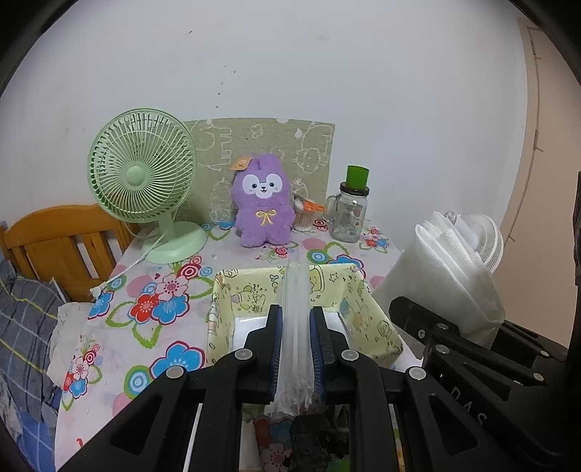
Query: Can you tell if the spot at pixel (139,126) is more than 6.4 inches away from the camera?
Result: yep
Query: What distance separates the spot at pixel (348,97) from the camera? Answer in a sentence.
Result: Relative to the camera, the spot at pixel (348,97) sits at a depth of 18.6 inches.
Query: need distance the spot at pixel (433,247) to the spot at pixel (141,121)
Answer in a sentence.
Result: Measured point to point, the spot at pixel (433,247) and the spot at pixel (141,121) are 15.9 inches apart.
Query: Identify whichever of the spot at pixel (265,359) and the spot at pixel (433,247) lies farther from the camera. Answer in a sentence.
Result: Measured from the camera, the farther of the spot at pixel (265,359) and the spot at pixel (433,247) is the spot at pixel (433,247).
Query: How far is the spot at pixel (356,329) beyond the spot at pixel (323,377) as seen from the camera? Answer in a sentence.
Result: Depth-wise, the spot at pixel (356,329) exceeds the spot at pixel (323,377) by 8.5 inches.
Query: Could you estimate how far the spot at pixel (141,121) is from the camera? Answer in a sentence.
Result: Measured from the camera, the spot at pixel (141,121) is 9.8 inches away.
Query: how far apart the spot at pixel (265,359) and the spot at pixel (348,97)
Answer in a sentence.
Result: From the spot at pixel (265,359) to the spot at pixel (348,97) it is 24.4 inches.
